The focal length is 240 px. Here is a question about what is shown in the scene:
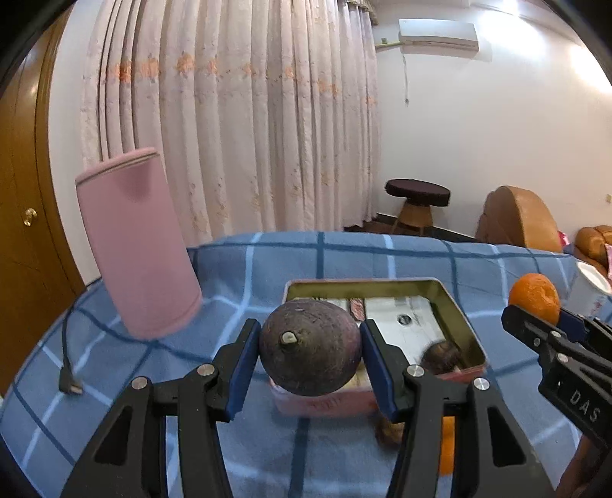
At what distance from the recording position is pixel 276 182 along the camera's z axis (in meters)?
1.308

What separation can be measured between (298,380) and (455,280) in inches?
12.43

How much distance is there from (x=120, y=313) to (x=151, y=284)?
82mm

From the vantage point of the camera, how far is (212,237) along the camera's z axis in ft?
3.298

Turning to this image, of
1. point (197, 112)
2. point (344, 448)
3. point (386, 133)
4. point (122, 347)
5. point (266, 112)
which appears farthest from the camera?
point (386, 133)

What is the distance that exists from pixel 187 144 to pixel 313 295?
0.843m

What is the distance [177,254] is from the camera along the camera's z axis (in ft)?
0.881

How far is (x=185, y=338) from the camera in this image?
257 mm

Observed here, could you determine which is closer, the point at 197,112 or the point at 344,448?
the point at 344,448

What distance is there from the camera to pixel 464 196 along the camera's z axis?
1980 millimetres

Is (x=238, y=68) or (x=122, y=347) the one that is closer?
(x=122, y=347)

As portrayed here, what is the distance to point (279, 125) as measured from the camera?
1141mm

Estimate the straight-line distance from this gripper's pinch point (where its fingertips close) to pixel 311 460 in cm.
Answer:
12.3

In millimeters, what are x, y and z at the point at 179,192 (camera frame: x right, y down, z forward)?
(-533, -296, 842)

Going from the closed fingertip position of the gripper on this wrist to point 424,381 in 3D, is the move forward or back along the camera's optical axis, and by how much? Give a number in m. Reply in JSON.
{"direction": "back", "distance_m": 0.065}

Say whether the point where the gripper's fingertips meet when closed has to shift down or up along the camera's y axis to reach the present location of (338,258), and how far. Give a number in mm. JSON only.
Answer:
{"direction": "up", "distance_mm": 42}

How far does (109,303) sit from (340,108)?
1887 millimetres

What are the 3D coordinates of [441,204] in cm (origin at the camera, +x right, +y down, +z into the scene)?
(114.8, -51.2, 175.5)

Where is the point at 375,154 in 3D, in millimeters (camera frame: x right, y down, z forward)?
(681, -1109, 2136)

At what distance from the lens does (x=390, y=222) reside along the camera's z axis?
2441mm

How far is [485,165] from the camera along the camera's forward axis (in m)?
1.700

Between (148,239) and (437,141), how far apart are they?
8.351 ft

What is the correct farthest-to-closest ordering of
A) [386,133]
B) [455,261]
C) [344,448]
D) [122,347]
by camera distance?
[386,133], [455,261], [122,347], [344,448]

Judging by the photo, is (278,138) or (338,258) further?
(278,138)

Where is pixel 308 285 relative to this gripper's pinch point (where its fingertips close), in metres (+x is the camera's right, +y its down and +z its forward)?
(0.001, -0.008, 0.158)

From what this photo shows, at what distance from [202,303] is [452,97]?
2.621m

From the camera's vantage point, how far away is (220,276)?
351 millimetres
